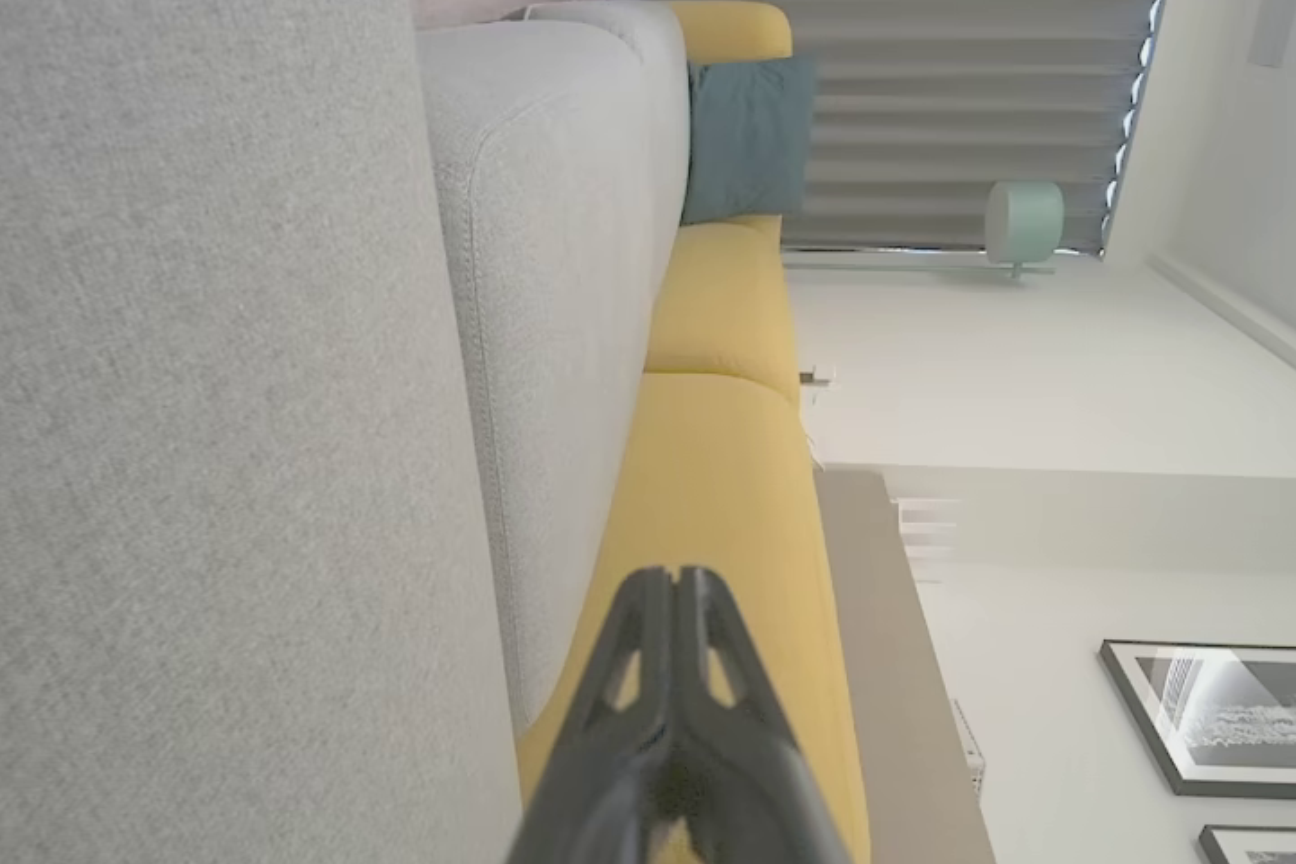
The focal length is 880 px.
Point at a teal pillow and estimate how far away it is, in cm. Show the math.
Position in the image: (752, 96)
Endpoints: (745, 212), (754, 62)
Apparent size = sqrt((754 - 745)^2 + (212 - 62)^2) = 150 px
Real size ≈ 42.2 cm
Depth = focal length * real size / apparent size = 880 * 42.2 / 150 = 247.6 cm
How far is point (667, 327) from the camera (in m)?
1.930
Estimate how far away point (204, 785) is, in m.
0.209
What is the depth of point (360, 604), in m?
0.290
